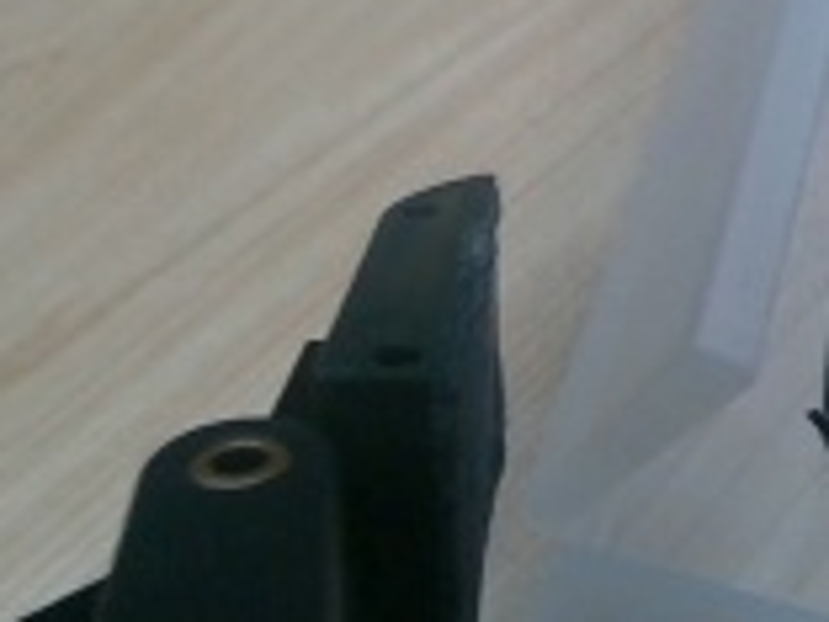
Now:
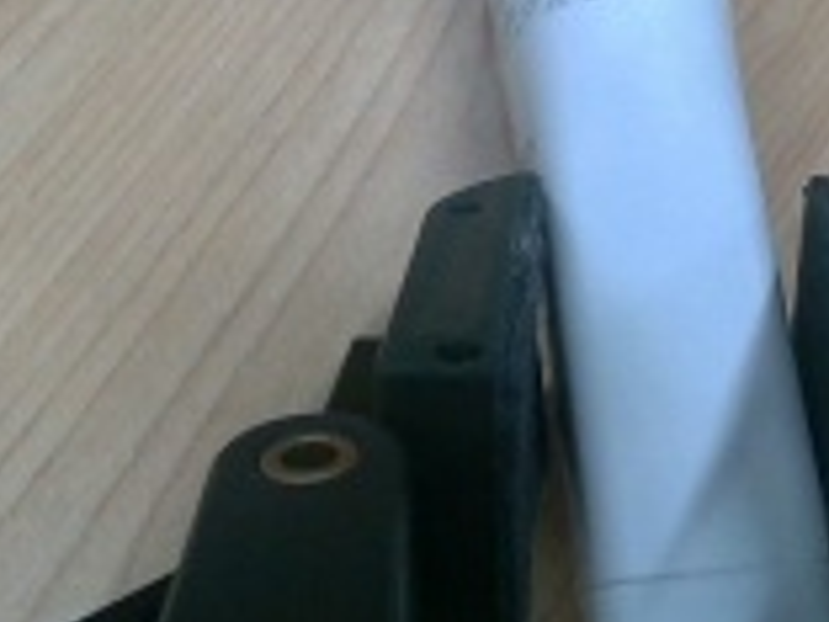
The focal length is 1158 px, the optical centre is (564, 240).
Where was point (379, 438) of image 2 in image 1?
on the gripper
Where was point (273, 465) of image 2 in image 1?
on the gripper
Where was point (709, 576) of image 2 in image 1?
out of view
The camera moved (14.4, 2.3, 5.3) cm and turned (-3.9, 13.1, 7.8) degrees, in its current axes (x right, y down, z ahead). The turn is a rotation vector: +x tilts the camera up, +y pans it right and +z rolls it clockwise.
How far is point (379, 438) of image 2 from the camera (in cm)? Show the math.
In image 1: it moves with the camera, so can't triangulate
Estimated depth ≈ 7.3 cm
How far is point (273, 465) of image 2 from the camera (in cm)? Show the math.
In image 1: it moves with the camera, so can't triangulate
Estimated depth ≈ 7.2 cm
